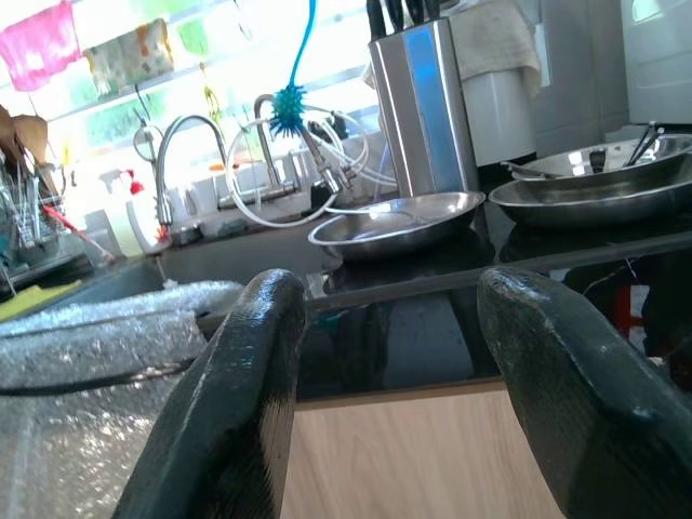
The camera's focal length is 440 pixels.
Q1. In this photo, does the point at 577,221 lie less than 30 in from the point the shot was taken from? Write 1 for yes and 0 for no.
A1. 1

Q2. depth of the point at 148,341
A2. about 16.2 in

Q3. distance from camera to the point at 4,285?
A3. about 35.6 in

